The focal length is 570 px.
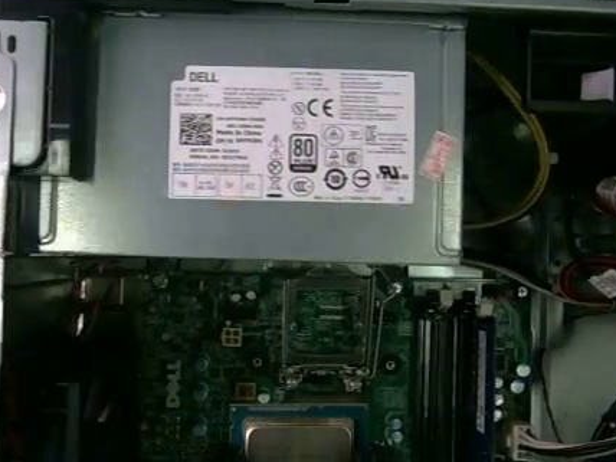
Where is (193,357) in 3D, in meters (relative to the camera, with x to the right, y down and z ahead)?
(-0.064, 0.071, 0.314)

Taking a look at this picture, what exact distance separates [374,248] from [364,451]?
0.06 metres

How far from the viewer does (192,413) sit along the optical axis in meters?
0.31

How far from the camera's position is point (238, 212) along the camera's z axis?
17.9 cm

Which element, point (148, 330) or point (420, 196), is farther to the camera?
point (148, 330)

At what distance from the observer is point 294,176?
181 millimetres

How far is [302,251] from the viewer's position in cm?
18.0

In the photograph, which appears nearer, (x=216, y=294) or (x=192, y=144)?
(x=192, y=144)

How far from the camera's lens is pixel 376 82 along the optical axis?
0.18 meters

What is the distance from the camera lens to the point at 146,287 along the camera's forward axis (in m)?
0.31

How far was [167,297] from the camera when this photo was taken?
1.033 feet

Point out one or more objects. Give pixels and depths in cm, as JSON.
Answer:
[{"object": "power-supply box", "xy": [282, 131], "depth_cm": 18.1}]

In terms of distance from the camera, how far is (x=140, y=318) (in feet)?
1.02

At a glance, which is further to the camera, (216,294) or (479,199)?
(479,199)

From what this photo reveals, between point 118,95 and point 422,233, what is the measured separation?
0.11 m

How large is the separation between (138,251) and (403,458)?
0.22 m

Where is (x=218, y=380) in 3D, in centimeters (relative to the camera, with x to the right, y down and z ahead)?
(-5.1, 8.4, 31.5)

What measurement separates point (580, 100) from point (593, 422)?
236 mm
